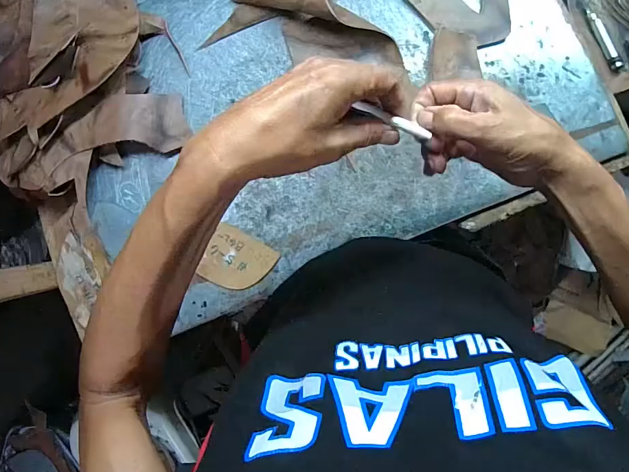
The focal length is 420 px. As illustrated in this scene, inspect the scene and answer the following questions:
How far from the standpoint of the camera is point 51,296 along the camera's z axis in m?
0.54

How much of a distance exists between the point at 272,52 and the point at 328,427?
18.34 inches

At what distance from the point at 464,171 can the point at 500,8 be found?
257 millimetres

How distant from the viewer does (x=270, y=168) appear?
25.3 centimetres

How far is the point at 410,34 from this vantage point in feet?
1.71

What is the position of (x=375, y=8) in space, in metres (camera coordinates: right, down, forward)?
(0.074, -0.319, 0.526)

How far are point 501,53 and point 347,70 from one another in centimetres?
39.1

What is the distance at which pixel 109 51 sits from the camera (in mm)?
463

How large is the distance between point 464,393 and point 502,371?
3.2cm

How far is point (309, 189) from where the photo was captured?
520mm

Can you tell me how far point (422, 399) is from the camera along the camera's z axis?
0.24m

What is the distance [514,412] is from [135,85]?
0.56 metres

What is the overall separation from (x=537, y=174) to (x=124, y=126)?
0.47 meters

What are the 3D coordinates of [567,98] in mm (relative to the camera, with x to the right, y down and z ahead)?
(350, -204, 501)

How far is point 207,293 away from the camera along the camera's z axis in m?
0.52

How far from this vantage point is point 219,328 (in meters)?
0.54

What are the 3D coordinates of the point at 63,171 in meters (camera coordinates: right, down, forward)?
(-0.331, -0.086, 0.478)

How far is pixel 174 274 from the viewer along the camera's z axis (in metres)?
0.28
